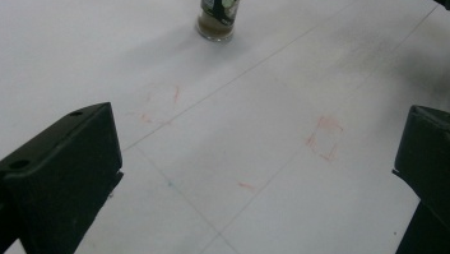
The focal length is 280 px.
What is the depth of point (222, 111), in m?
0.244
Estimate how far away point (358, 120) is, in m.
0.281
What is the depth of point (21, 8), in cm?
25.2
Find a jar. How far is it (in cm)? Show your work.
Location: (221, 10)
Edge pixels: (201, 8), (235, 15)
Span in pixels = sqrt((235 - 201)^2 + (15 - 8)^2) = 35 px
True span: about 3.3 cm
Depth = focal length * true span / span in pixels = 280 * 3.3 / 35 = 26.4 cm
